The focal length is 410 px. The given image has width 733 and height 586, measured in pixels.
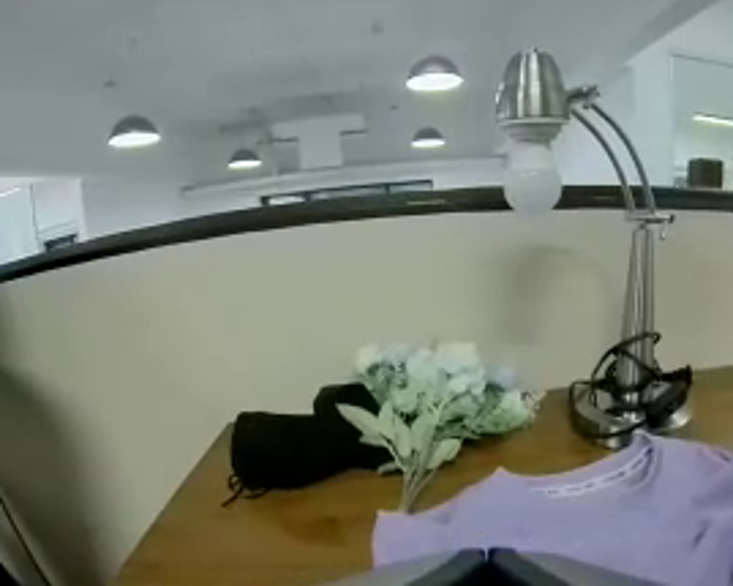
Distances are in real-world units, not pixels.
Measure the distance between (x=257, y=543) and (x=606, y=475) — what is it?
31.9cm

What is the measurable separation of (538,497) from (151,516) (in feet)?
2.11

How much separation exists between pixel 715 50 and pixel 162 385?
414.9cm

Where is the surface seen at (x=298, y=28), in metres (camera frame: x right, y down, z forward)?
(-0.749, -2.538, 3.807)

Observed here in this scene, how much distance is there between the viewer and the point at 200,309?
56.2 cm

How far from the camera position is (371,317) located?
535mm

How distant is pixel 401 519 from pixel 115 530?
63.8cm

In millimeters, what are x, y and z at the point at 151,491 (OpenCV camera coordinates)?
(-364, 306, 617)

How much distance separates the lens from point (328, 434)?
1.291 ft

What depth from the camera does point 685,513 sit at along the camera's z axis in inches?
9.23

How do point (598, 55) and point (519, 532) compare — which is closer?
point (519, 532)

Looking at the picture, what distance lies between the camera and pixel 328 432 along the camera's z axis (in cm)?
39.2

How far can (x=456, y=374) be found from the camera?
0.39 meters

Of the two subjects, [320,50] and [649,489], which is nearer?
[649,489]

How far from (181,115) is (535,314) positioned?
5.25 meters

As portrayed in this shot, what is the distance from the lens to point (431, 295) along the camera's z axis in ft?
1.72

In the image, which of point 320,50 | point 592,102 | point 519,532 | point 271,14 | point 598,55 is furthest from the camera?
point 320,50

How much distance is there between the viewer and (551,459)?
0.37 m

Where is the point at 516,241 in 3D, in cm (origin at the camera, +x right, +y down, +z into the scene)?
(18.7, -7.0, 50.1)

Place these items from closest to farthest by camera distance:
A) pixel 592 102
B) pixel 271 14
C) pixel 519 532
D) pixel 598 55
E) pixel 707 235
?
pixel 519 532 < pixel 592 102 < pixel 707 235 < pixel 598 55 < pixel 271 14

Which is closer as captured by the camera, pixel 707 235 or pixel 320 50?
pixel 707 235

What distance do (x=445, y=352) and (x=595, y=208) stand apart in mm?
292

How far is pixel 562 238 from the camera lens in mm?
492
